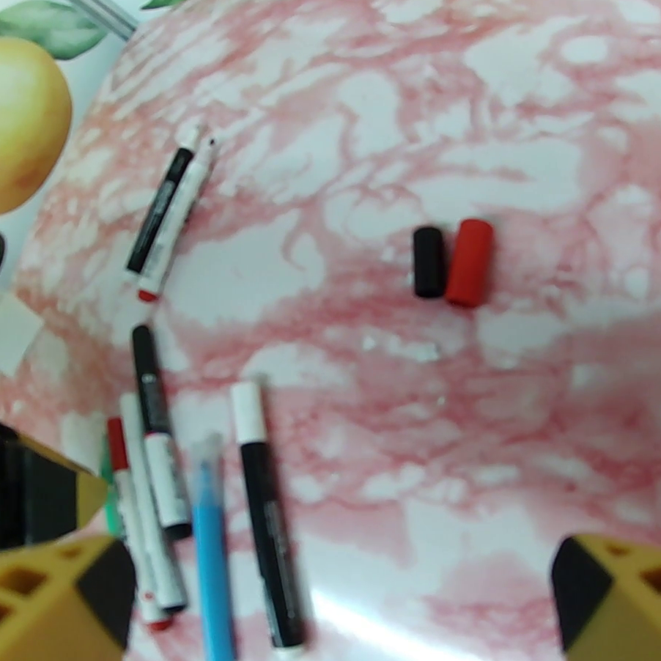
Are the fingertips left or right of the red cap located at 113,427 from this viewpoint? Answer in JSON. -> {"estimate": "right"}
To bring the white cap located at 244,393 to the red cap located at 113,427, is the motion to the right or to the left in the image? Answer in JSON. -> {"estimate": "left"}
